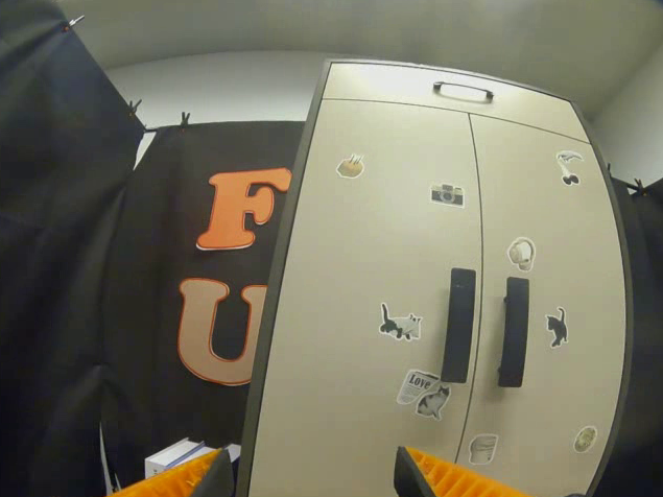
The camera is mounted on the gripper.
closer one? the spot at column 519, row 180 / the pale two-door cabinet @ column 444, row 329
The pale two-door cabinet @ column 444, row 329.
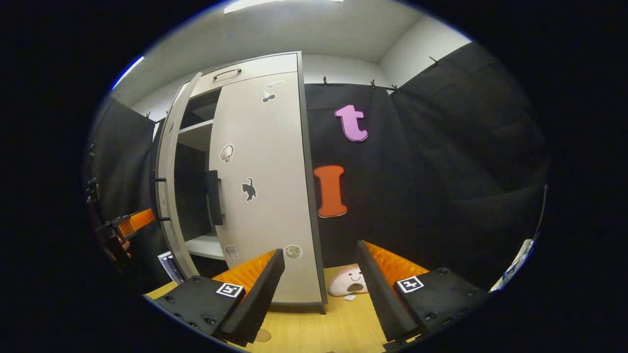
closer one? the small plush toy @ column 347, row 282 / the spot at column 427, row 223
The small plush toy @ column 347, row 282.
